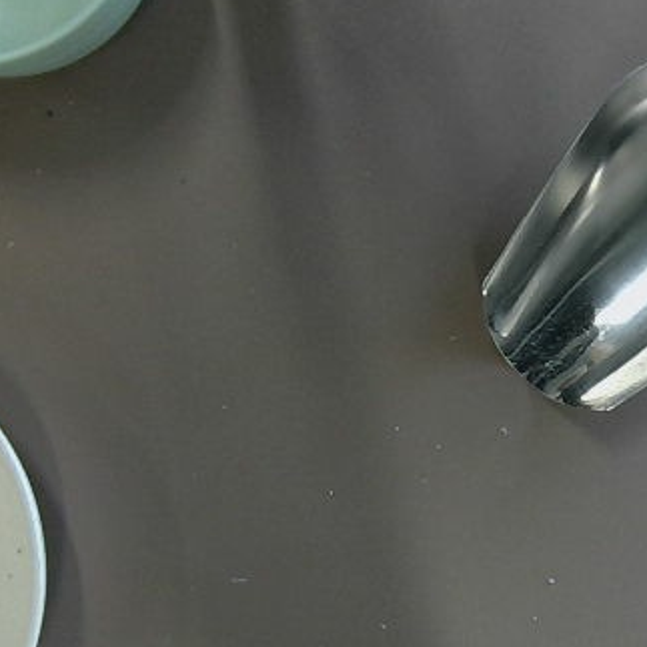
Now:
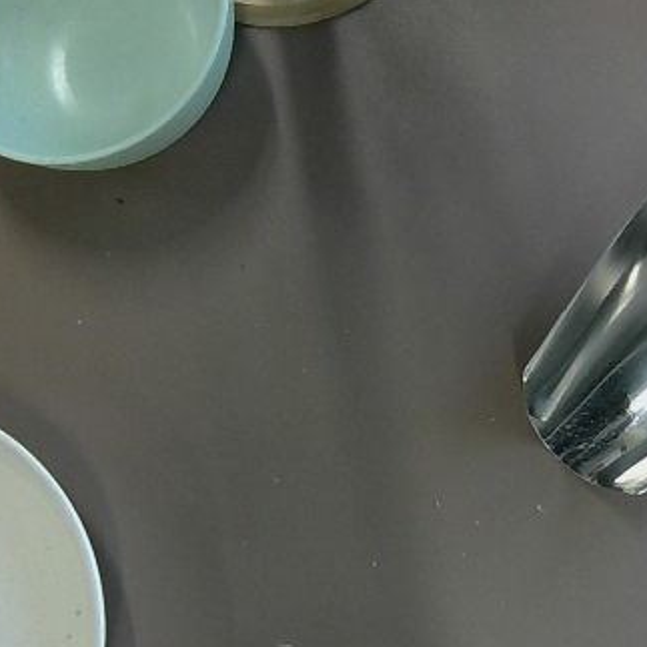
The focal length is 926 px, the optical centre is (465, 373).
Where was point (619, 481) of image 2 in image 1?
[586, 399]
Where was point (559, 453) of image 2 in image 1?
[524, 371]
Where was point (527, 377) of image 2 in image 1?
[487, 291]
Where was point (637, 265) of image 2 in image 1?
[603, 166]
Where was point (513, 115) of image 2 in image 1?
[469, 10]
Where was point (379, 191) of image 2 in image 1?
[327, 96]
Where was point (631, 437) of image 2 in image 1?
[598, 352]
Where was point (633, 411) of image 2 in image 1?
[600, 325]
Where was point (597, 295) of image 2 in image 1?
[561, 200]
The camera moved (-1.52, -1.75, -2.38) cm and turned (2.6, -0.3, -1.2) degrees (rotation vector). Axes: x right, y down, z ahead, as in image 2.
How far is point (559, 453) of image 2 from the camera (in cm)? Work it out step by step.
Same point in image 1: (524, 371)
Lens distortion: small
Corrected for the turn = (524, 371) rotated by (-2.6, 0.3, 1.2) degrees = (529, 414)
Shift in y = 414 - 453 = -39 px
Pixels from centre = 414 - 373 = 41 px
Depth = (focal length × move down - pixels from centre × move ahead) / shift = (926 × (-1.75) - 41 × (-2.38)) / (-39) = (-1620.5 - (-97.58)) / (-39) = -1522.92 / (-39) = 39.0 cm
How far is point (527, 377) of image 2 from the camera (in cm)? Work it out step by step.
Same point in image 1: (487, 291)
Lens distortion: small
Corrected for the turn = (487, 291) rotated by (-2.6, 0.3, 1.2) degrees = (493, 334)
Shift in y = 334 - 377 = -43 px
Pixels from centre = 334 - 373 = -39 px
Depth = (focal length × move down - pixels from centre × move ahead) / shift = (926 × (-1.75) - (-39) × (-2.38)) / (-43) = (-1620.5 - 92.82) / (-43) = -1713.32 / (-43) = 39.8 cm
